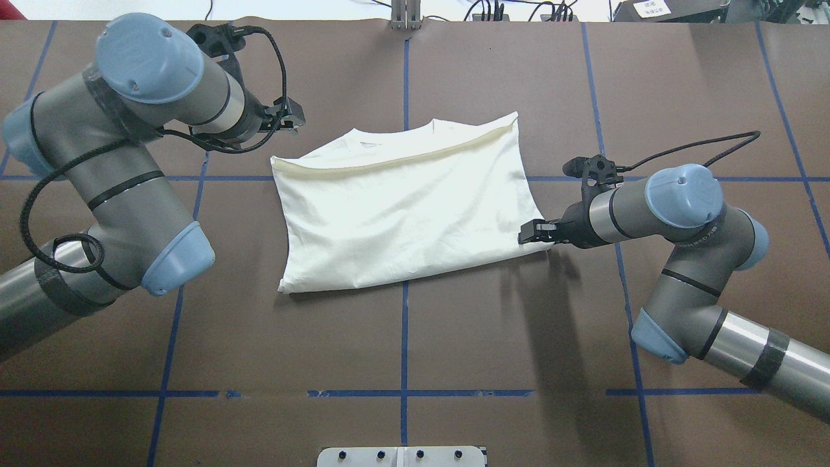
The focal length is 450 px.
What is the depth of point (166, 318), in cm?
79.5
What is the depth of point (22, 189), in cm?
87.6
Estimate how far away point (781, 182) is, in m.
0.900
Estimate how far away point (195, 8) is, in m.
1.195
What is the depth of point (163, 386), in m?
0.757
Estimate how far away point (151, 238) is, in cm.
43.7
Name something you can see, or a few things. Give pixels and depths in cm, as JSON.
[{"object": "black cables on back desk", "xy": [488, 8], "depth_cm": 113.7}]
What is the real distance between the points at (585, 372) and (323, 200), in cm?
55.6
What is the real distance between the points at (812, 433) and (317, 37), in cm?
119.5
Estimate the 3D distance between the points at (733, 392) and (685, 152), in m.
0.464
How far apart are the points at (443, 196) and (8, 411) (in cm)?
81.3
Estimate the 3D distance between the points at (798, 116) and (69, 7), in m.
1.765
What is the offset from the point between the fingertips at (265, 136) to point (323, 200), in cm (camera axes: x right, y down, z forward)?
6.1, 9.0, 14.8
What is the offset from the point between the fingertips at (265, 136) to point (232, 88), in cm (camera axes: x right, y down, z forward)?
3.3, -0.9, -20.8
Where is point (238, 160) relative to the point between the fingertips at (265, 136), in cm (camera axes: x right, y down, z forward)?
-11.8, 0.6, 19.4
